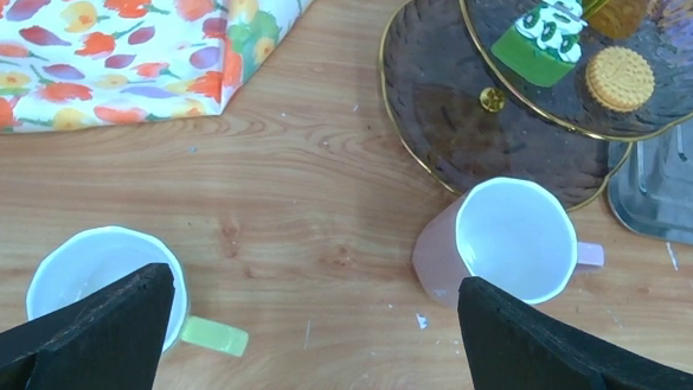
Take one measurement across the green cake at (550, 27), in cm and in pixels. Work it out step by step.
Actual span ≈ 4.3 cm
Endpoints: (532, 9), (579, 57)
Span in the image = √((579 - 532)² + (57 - 9)²) = 67 px
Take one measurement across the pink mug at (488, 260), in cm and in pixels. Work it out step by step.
Actual span ≈ 11.5 cm
Endpoints: (435, 299), (562, 207)
Span in the image = √((562 - 435)² + (299 - 207)²) = 157 px
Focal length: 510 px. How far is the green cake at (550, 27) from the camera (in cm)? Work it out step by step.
Distance = focal length · actual span / span in the image = 510 · 4.3 / 67 = 32.7 cm
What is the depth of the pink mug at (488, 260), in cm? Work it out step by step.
Distance = focal length · actual span / span in the image = 510 · 11.5 / 157 = 37.4 cm
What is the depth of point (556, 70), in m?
0.33
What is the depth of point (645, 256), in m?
0.46
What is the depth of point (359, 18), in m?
0.48
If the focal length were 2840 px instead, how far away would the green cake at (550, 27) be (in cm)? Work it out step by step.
Distance = focal length · actual span / span in the image = 2840 · 4.3 / 67 = 182.3 cm
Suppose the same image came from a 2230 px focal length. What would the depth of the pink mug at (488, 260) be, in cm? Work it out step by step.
Distance = focal length · actual span / span in the image = 2230 · 11.5 / 157 = 163.3 cm
